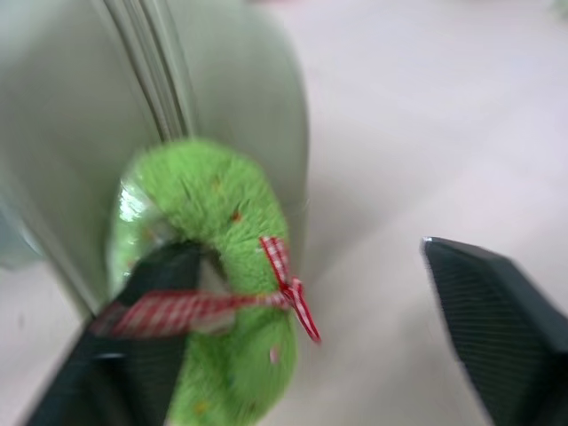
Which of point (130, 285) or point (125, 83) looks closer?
point (130, 285)

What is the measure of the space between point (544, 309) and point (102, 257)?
107mm

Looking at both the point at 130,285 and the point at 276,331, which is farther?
the point at 276,331

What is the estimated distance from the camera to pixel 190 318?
0.261 ft

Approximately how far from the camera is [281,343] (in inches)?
3.93

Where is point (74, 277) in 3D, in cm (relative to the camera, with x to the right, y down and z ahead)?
(-5.7, 1.8, 9.7)

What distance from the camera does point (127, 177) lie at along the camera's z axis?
3.64 inches

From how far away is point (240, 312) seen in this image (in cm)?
9.6

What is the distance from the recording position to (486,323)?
0.073 metres

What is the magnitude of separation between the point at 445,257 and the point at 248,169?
58mm

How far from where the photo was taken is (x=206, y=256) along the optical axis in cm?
9.4

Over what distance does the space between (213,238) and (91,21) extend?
6.2 centimetres

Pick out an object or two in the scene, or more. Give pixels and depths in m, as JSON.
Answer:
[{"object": "green plush keychain", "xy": [214, 275], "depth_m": 0.096}]

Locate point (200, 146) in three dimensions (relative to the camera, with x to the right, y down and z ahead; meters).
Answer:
(-0.021, -0.018, 0.095)

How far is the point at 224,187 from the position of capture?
9.3cm

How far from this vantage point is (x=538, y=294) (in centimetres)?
6.9

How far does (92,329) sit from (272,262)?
0.048m
